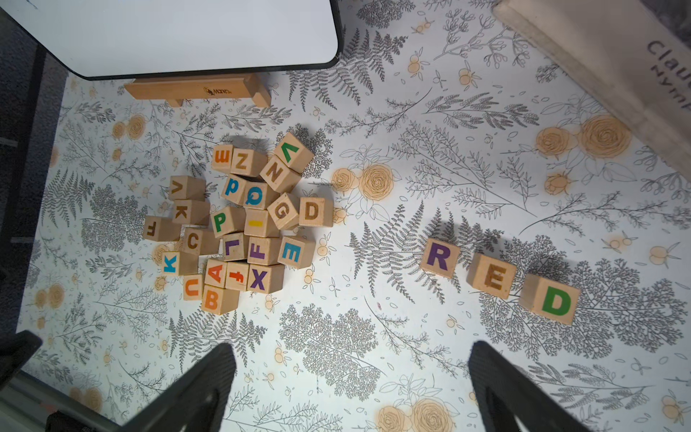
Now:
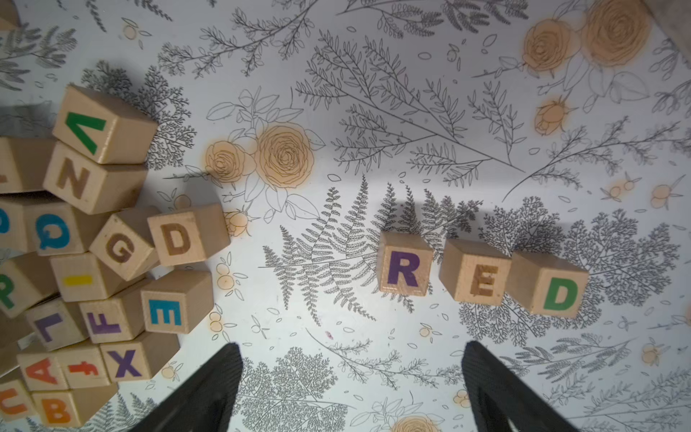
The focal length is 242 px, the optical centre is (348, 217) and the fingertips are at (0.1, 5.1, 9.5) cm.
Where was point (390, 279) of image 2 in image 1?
[429, 261]
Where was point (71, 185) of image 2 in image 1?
[272, 175]
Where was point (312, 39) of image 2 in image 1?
[406, 124]
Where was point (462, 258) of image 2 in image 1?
[480, 258]
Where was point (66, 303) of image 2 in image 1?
[244, 235]
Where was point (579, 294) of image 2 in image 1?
[573, 305]
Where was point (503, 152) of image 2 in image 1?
[520, 200]
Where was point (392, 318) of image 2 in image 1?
[427, 304]
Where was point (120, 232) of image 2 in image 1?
[285, 202]
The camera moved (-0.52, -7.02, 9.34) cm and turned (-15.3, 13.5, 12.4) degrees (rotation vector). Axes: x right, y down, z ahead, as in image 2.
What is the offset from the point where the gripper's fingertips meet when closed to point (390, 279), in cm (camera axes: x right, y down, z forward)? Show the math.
In image 1: (429, 261)
Lens distortion: small
Without the rotation = (429, 261) rotated by (15.3, -13.5, -12.4) degrees = (369, 184)
Parallax in y = 184 − 279 = -95 px
Pixels from centre = 184 − 217 = -33 px
Depth = (focal length × move down − pixels from centre × move ahead) / parallax = (242 × (-7.02) − (-33) × 9.34) / (-95) = (-1698.84 − (-308.22)) / (-95) = -1390.62 / (-95) = 14.6 cm
Right of the camera ≈ 2.5 cm
Down from the camera ≈ 3.5 cm
From the fingertips = (right, down, depth) − fingertips = (2.5, 3.5, 14.6) − (0.1, 5.1, 9.5) = (2.4, -1.6, 5.1) cm
If I closed now, would that point be between the fingertips? no
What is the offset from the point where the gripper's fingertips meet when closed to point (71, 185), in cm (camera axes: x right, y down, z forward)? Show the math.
In image 1: (272, 175)
Lens distortion: small
Without the rotation = (272, 175) rotated by (15.3, -13.5, -12.4) degrees = (176, 123)
Parallax in x = 176 − 71 = 105 px
Pixels from centre = 176 − 348 = -172 px
Depth = (focal length × move right − pixels from centre × move ahead) / parallax = (242 × (-0.52) − (-172) × 9.34) / 105 = (-125.84 − (-1606.48)) / 105 = 1480.64 / 105 = 14.1 cm
Right of the camera ≈ -16.2 cm
Down from the camera ≈ -1.7 cm
From the fingertips = (right, down, depth) − fingertips = (-16.2, -1.7, 14.1) − (0.1, 5.1, 9.5) = (-16.3, -6.8, 4.6) cm
If I closed now, would that point be between the fingertips? no
